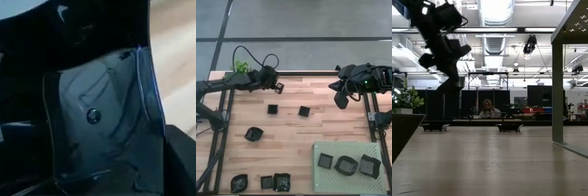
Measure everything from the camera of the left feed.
(1) How much further from the lens than the spot at (x=167, y=125) is the black square mini plate near (x=61, y=90)? Reply in plain English.
Solution: The depth gap between the spot at (x=167, y=125) and the farther black square mini plate near (x=61, y=90) is 4.1 cm.
(2) Is the spot at (x=165, y=144) further back in the scene than the spot at (x=74, y=148)?
Solution: no
(3) The spot at (x=134, y=54) is how far from the camera? Reply in plain English.
Solution: The camera sees the spot at (x=134, y=54) at a depth of 12.7 cm.
(4) What distance is the spot at (x=91, y=29) from the camera at? Reply in plain English.
Solution: The estimated depth of the spot at (x=91, y=29) from the camera is 12.4 cm.
(5) What's the length of the vector from the spot at (x=91, y=29) to the black square mini plate near (x=61, y=90)? Reply in plain English.
Solution: The distance from the spot at (x=91, y=29) to the black square mini plate near (x=61, y=90) is 3.5 cm.
(6) How far from the camera would you say the spot at (x=54, y=90) is? Reply in plain English.
Solution: Seen from the camera, the spot at (x=54, y=90) lies at a depth of 14.6 cm.
(7) How far does the camera sit from the spot at (x=101, y=55)? Reply in plain English.
Solution: Looking through the camera, the spot at (x=101, y=55) is about 13.4 cm away.
